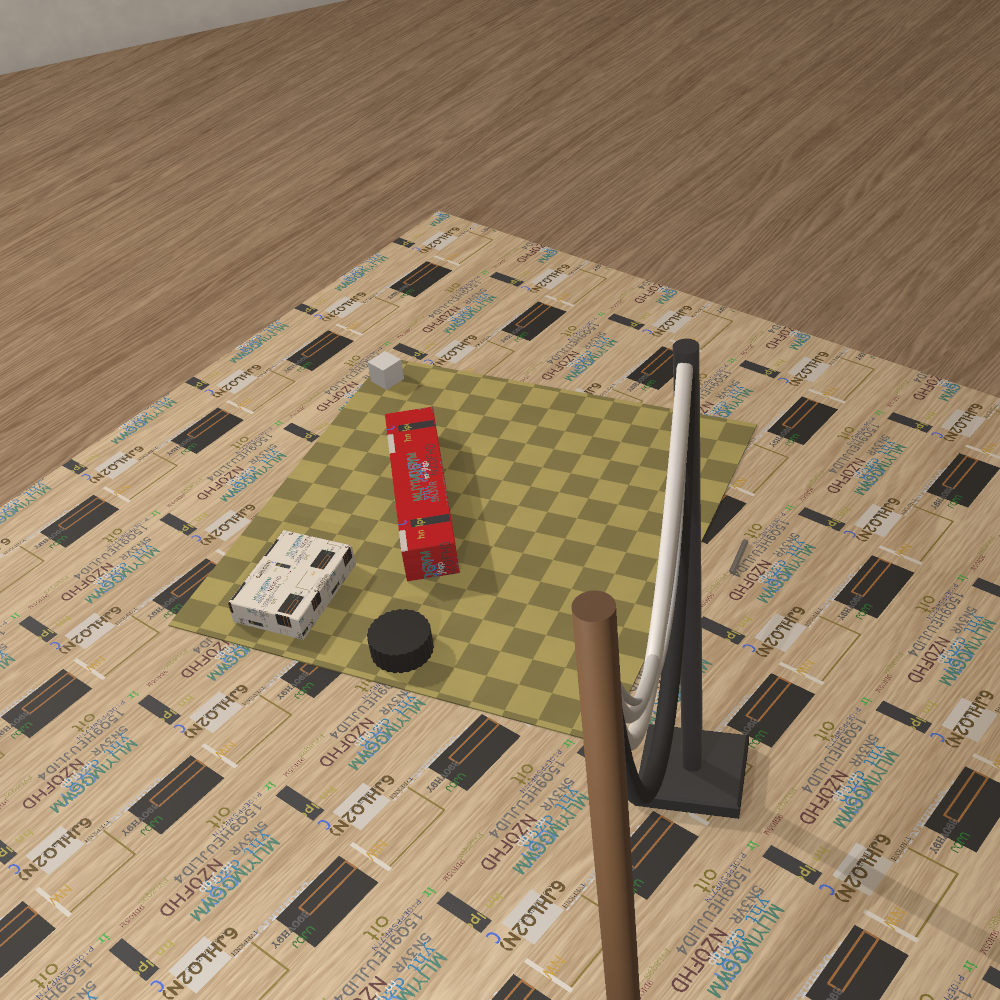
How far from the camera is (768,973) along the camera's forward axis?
3.082ft

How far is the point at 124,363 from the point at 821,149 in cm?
151.8

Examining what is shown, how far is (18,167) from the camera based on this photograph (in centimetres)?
340.6

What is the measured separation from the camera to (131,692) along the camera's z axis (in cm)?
118.2

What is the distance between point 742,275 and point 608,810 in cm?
222.7

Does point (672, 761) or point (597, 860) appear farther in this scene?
point (672, 761)

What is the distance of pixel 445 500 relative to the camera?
4.161 feet

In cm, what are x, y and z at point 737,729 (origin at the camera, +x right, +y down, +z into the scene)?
(17.8, 17.2, 109.4)

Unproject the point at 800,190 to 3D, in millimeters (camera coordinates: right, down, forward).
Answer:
(614, -633, 2983)

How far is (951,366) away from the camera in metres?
2.487

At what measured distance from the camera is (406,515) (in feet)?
4.128

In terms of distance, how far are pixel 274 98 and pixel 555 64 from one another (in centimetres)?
69.0

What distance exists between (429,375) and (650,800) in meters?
0.772

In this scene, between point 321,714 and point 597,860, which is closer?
point 597,860

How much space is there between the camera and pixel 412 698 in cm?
114.8

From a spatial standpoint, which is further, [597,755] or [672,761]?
[672,761]

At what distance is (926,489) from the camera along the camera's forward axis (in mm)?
1276
